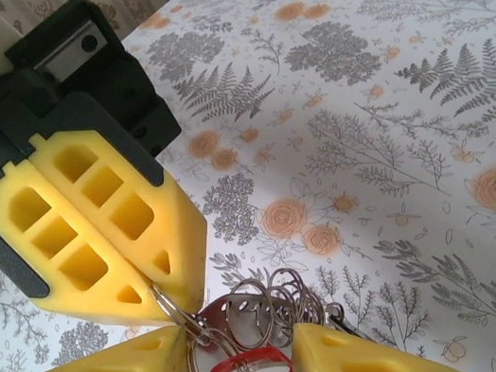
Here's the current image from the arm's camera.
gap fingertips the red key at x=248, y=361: 0.019 metres
